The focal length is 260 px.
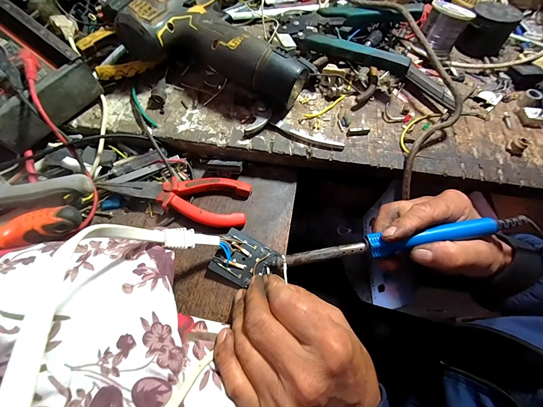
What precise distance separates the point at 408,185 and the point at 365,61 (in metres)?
0.15

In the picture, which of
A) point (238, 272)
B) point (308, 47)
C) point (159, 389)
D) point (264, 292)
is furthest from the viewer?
point (308, 47)

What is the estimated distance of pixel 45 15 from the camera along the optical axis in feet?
1.17

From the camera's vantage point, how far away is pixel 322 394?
164 mm

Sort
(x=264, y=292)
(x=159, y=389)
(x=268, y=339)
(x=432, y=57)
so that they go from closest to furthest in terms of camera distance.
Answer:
(x=159, y=389) < (x=268, y=339) < (x=264, y=292) < (x=432, y=57)

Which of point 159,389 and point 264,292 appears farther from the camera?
point 264,292

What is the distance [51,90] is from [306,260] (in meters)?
0.28

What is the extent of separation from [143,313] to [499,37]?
51.6cm

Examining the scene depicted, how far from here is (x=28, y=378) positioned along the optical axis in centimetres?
8.5

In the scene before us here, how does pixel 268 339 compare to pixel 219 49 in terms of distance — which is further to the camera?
pixel 219 49

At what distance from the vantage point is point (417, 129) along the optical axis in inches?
11.62

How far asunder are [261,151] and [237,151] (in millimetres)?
27

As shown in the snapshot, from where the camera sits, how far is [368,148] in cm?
27.9

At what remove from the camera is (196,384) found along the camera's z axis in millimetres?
170

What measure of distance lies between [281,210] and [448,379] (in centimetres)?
24.9

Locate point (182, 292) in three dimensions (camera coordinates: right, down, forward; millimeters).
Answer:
(-81, 80, 236)

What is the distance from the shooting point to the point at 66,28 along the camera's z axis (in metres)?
0.34

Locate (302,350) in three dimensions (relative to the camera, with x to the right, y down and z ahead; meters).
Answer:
(0.021, 0.097, 0.172)

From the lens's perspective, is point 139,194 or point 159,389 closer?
point 159,389

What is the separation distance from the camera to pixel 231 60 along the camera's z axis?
258 millimetres

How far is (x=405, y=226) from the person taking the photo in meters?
0.22

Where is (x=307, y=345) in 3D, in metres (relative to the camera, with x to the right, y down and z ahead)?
(0.024, 0.095, 0.173)

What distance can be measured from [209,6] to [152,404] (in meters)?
0.36
